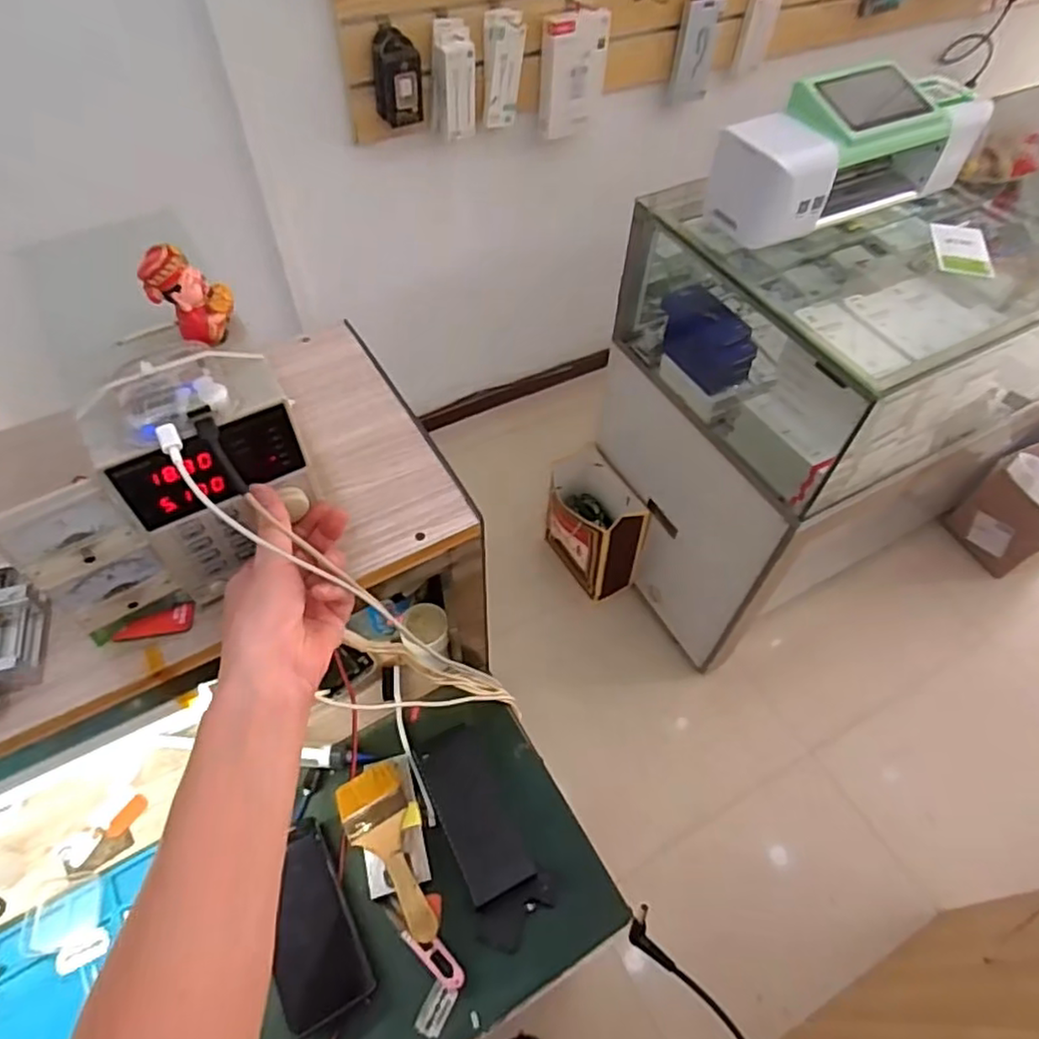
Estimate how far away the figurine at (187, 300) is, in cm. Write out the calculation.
Endpoints: (140, 261), (229, 331)
Real span ≈ 6.8 cm
Apparent span = √((229 - 140)² + (331 - 261)²) = 113 px
Focal length ≈ 660 px
Distance from the camera = focal length · real span / apparent span = 660 · 6.8 / 113 = 39.7 cm
